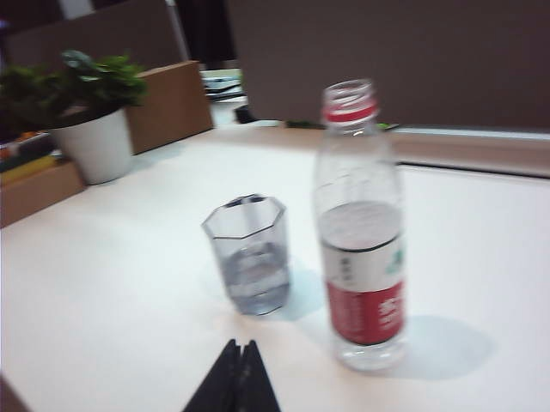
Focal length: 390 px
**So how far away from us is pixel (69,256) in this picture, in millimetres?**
590 mm.

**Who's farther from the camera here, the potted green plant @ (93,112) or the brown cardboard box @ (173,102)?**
The brown cardboard box.

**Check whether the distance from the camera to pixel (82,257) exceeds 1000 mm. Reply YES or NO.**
NO.

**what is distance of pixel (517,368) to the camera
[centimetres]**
31 cm.

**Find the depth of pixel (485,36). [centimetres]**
60 cm.

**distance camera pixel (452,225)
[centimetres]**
49 cm.

